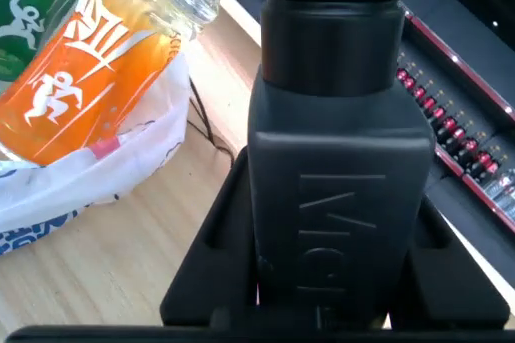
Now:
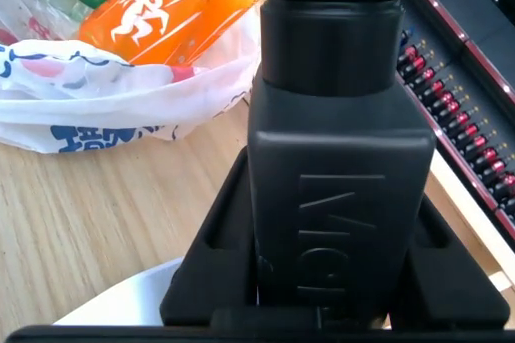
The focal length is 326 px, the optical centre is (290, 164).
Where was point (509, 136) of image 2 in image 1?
[464, 104]
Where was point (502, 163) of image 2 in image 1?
[462, 130]
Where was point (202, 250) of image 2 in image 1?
on the gripper
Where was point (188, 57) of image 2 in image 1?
[113, 122]
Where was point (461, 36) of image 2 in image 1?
[406, 14]
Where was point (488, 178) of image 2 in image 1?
[451, 146]
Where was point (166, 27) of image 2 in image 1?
[82, 102]
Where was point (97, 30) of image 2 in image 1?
[10, 115]
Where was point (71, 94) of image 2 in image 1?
out of view
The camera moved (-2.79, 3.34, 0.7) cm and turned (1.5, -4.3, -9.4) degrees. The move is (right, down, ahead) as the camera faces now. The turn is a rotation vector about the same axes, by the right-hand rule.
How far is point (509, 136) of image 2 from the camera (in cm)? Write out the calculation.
In image 1: (464, 104)
Lens distortion: small
Corrected for the turn = (464, 104) rotated by (-1.5, 4.3, 9.4) degrees = (503, 143)
Disparity in y = 143 − 136 = 7 px, too small to triangulate
Depth by eye ≈ 182.8 cm
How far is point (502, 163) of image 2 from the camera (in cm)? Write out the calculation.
In image 1: (462, 130)
Lens distortion: small
Corrected for the turn = (462, 130) rotated by (-1.5, 4.3, 9.4) degrees = (497, 169)
Disparity in y = 169 − 163 = 6 px, too small to triangulate
Depth by eye ≈ 180.6 cm
